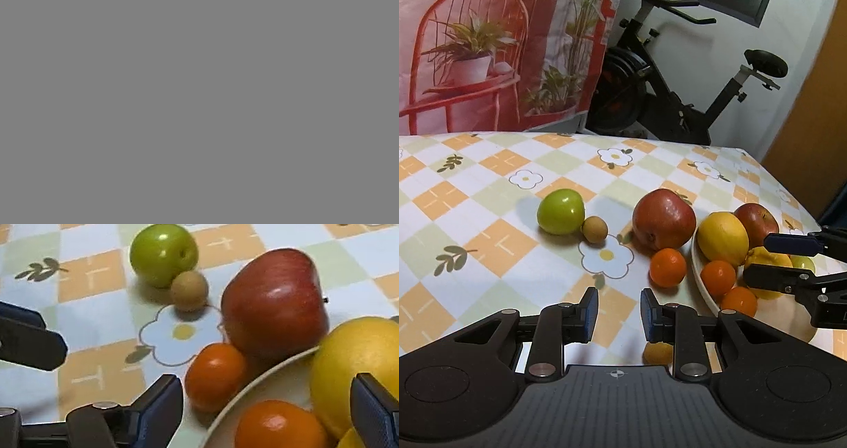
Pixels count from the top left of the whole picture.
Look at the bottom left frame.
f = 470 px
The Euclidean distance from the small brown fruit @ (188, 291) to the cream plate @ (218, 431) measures 4.5 inches.
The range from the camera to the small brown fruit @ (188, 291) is 11.8 inches.
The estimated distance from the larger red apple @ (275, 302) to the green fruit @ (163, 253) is 4.2 inches.
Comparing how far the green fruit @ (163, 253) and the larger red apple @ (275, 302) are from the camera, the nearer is the larger red apple.
